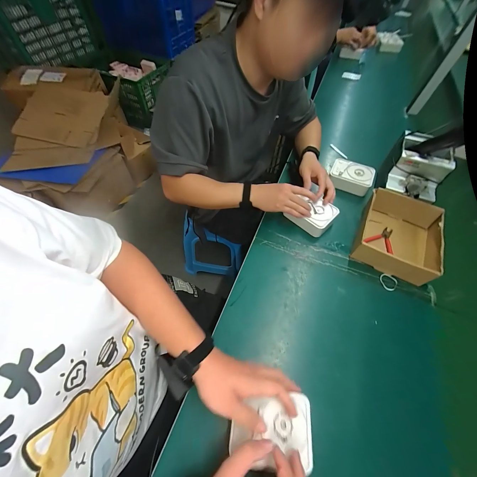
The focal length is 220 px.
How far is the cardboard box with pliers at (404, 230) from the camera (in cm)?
56.4
